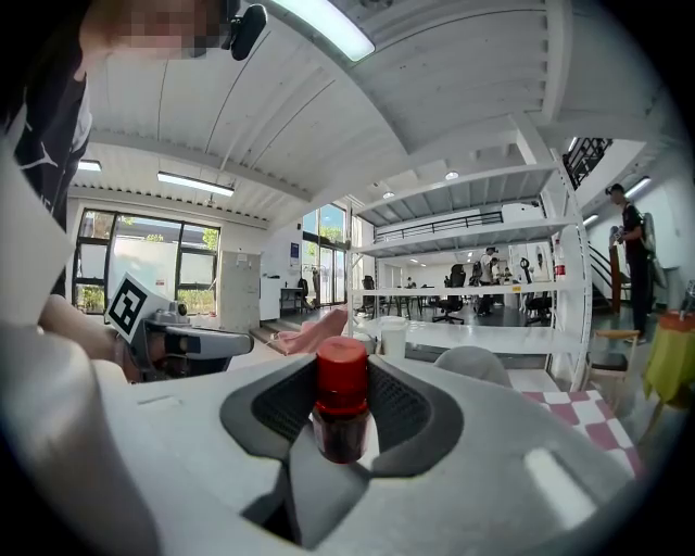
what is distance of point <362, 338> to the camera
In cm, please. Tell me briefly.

The depth of point <362, 338> is 199cm.

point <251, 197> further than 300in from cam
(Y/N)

N

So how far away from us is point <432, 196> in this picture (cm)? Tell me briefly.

The distance from the camera to point <432, 196> is 129cm.

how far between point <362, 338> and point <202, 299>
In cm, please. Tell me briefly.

The segment joining point <362, 338> and point <202, 299> has a length of 382cm.

